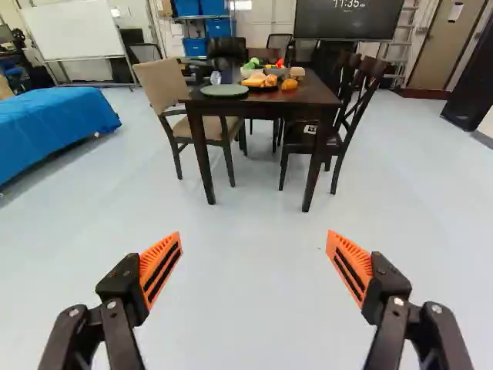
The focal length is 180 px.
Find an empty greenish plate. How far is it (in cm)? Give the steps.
Pixel: (225, 89)
Edge pixels: (200, 90), (248, 90)
Size in pixels = 248 − 200 = 48 px
Real size ≈ 24.0 cm
Distance = focal length × real size / size in pixels = 180 × 24.0 / 48 = 90.0 cm
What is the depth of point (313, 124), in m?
1.309
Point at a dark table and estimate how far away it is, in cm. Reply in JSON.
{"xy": [285, 99], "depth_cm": 86.3}
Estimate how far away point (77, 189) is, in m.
1.483
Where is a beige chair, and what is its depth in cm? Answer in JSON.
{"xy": [163, 84], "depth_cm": 117.3}
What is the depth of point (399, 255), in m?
1.001
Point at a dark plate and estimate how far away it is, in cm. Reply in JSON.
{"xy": [266, 89], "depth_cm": 101.3}
